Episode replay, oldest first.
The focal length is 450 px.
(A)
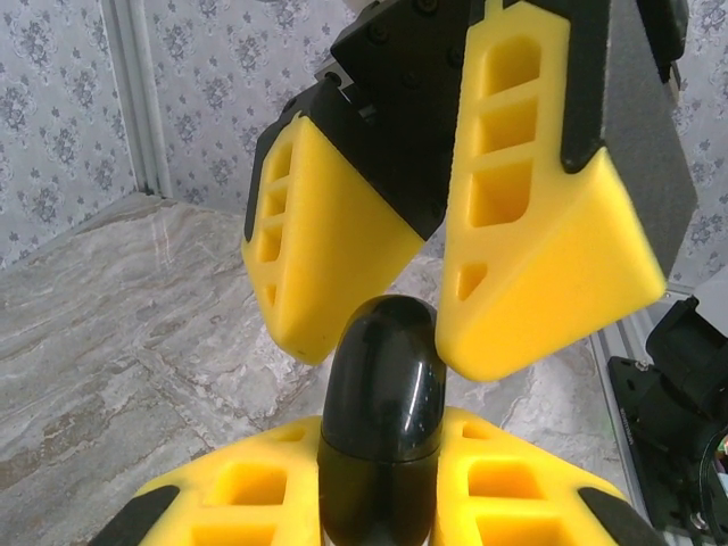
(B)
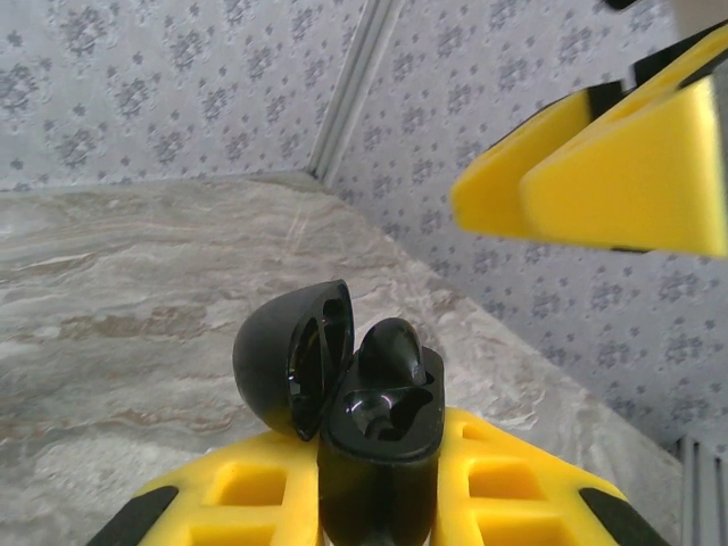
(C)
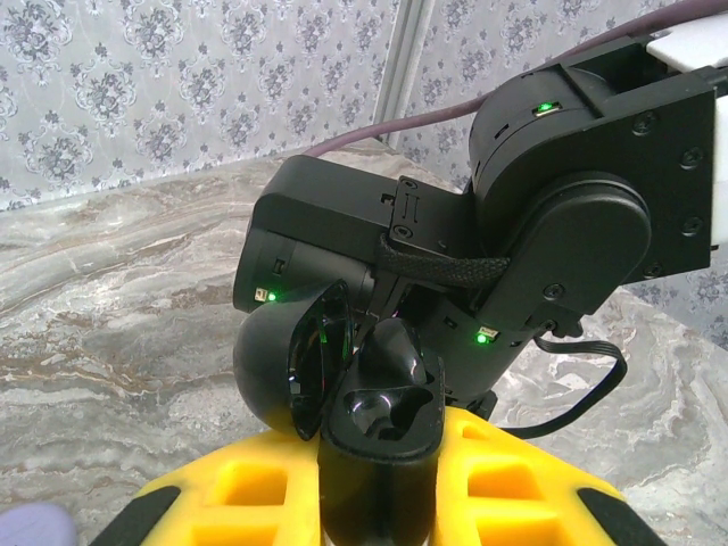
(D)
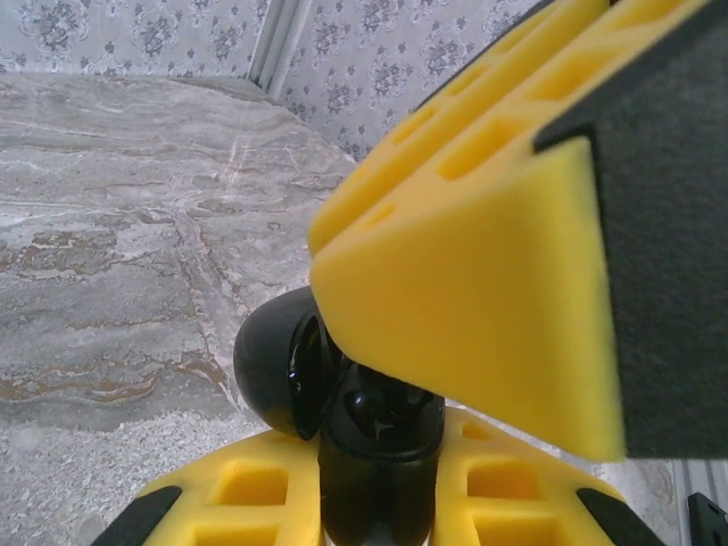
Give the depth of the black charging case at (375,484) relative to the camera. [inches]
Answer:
I'd say 2.6 inches.
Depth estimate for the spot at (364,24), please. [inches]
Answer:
Looks like 25.0 inches.
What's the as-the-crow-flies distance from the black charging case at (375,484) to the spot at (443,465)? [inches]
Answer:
Roughly 0.4 inches in a straight line.
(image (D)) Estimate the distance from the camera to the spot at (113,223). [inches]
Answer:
It's about 13.1 inches away.
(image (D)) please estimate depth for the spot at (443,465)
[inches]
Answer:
The spot at (443,465) sits about 2.6 inches away.
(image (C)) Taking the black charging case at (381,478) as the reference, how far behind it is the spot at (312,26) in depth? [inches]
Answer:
22.5 inches behind.
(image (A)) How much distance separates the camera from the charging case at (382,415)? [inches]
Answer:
Maybe 2.6 inches.
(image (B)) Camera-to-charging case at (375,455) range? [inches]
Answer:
I'd say 2.5 inches.
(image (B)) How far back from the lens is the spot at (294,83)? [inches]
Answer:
About 27.8 inches from the camera.
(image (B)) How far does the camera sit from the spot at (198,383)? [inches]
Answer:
The camera is 14.6 inches from the spot at (198,383).
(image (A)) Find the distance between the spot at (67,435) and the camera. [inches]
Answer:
Around 14.7 inches.
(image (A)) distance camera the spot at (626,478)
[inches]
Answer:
15.8 inches.
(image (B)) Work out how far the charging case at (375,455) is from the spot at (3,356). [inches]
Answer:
~14.7 inches
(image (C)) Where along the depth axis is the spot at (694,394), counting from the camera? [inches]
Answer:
That's 18.5 inches.
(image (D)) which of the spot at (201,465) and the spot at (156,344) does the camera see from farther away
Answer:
The spot at (156,344) is farther.
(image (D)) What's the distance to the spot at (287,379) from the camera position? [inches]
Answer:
Roughly 2.6 inches from the viewpoint.
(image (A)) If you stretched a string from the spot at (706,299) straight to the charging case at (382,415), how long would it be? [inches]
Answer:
My estimate is 15.6 inches.
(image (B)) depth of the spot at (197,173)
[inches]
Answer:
It's 26.3 inches away.
